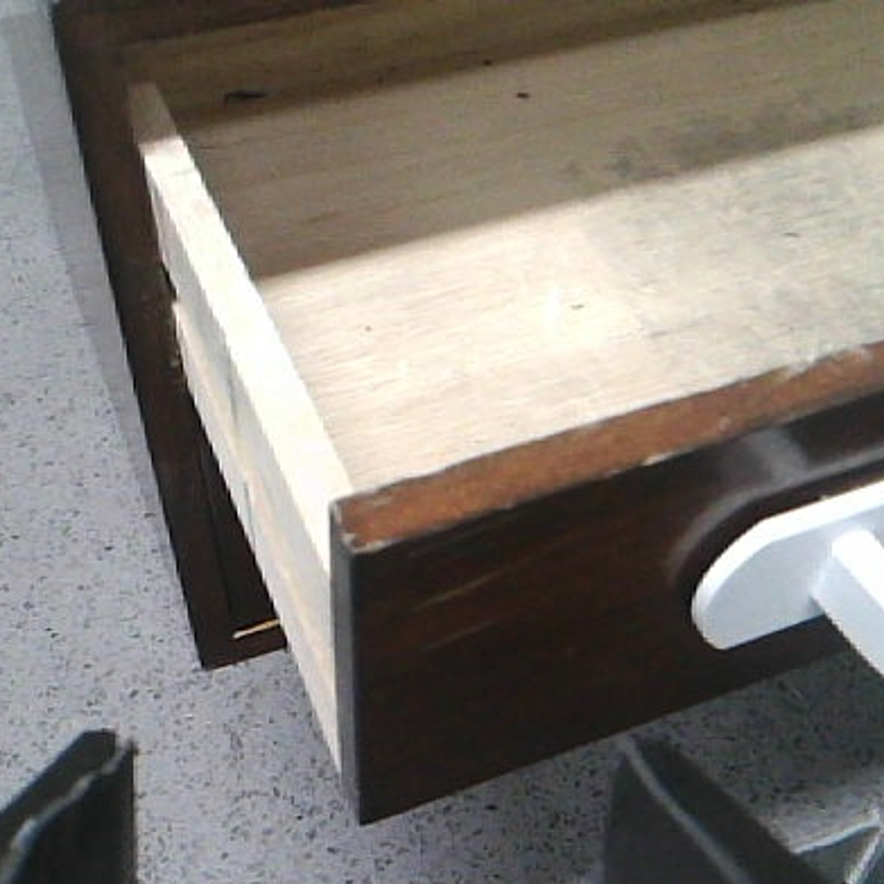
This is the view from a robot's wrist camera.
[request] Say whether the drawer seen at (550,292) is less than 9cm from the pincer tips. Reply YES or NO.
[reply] NO
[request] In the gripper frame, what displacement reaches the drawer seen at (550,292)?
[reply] 4.8cm right, 2.1cm up, 18.7cm forward
